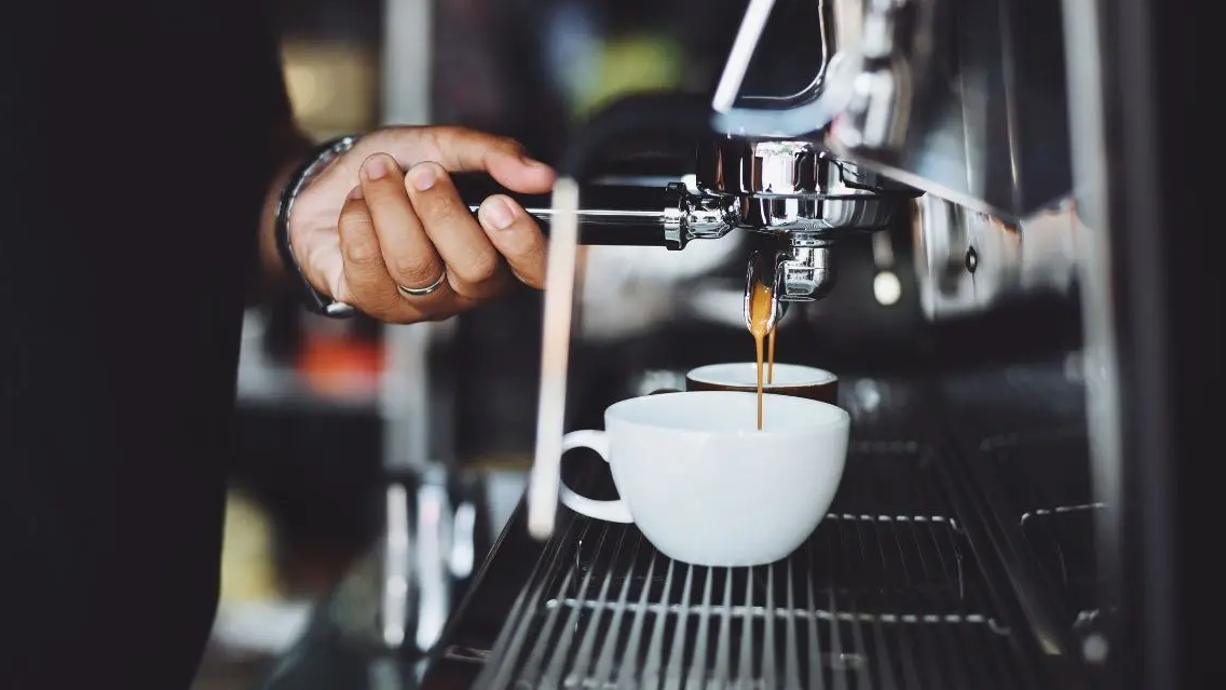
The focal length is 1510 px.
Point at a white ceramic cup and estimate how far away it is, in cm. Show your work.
Location: (717, 472)
Edges: (562, 486), (844, 469)
Apparent span = √((844 − 562)² + (486 − 469)²) = 283 px
Physical span ≈ 11.0 cm
Distance = focal length × physical span ÷ apparent span = 1510 × 11.0 ÷ 283 = 58.7 cm
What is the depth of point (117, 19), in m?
0.799
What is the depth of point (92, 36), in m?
0.784
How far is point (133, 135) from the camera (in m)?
0.802
